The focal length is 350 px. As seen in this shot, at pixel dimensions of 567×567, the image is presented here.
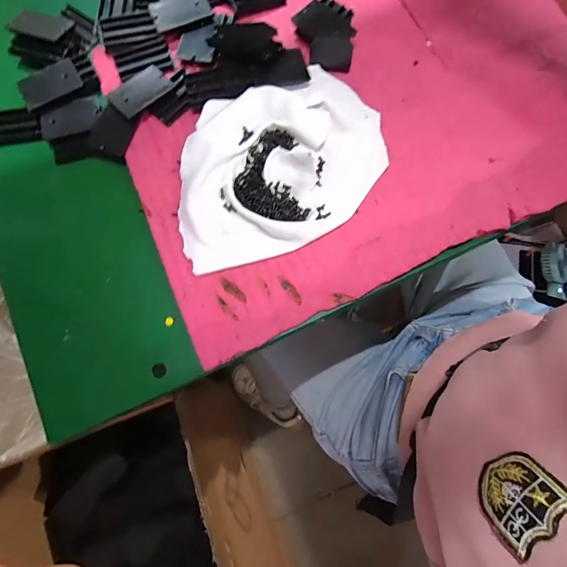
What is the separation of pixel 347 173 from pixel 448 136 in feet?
0.34

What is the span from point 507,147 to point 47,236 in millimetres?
428

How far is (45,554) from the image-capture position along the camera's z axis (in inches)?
31.82

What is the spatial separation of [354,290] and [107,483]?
2.482ft

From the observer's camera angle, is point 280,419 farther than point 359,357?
Yes

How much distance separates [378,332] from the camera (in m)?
0.57

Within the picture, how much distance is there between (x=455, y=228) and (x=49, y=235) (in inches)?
14.40

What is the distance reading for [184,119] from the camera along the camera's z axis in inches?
12.91

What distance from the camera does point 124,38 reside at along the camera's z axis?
13.38 inches

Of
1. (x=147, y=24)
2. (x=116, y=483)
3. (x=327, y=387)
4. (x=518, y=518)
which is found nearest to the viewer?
(x=518, y=518)

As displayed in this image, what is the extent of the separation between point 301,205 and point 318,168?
1.59 inches

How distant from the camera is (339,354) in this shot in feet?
1.85

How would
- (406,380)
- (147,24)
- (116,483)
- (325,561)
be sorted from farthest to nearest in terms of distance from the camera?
1. (325,561)
2. (116,483)
3. (406,380)
4. (147,24)

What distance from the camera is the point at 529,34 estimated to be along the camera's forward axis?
1.119 ft

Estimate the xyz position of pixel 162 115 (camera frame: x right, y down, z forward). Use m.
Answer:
(-0.113, -0.157, 0.327)

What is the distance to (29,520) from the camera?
32.96 inches

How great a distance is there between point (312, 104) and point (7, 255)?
304 millimetres

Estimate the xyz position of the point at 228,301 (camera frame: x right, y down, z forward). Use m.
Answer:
(-0.046, 0.015, 0.297)

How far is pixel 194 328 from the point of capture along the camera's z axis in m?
0.29

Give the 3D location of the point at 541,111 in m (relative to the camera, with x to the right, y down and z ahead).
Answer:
(0.241, -0.161, 0.330)

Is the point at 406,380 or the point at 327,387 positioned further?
the point at 327,387

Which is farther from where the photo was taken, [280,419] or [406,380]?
[280,419]

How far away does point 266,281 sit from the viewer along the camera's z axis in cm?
29.9
